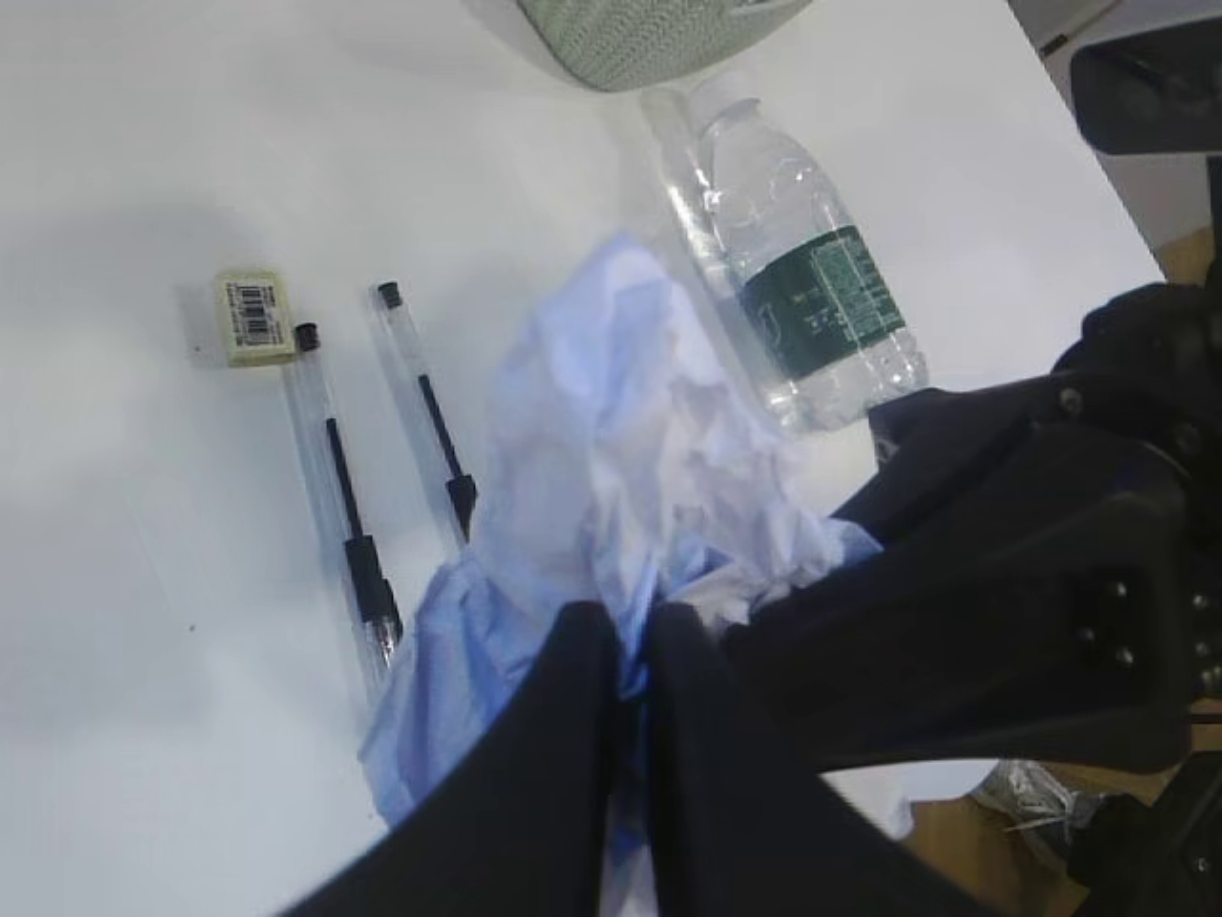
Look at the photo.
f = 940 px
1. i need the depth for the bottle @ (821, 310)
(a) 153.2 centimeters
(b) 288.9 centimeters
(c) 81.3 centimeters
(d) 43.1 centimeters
(d)
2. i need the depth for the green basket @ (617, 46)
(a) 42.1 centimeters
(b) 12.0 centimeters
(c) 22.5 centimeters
(a)
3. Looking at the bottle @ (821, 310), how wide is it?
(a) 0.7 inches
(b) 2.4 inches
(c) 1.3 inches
(b)
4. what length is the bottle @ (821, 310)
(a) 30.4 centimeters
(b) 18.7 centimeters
(b)
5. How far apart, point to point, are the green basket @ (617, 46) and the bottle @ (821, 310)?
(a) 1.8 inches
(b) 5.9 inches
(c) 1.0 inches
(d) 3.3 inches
(b)
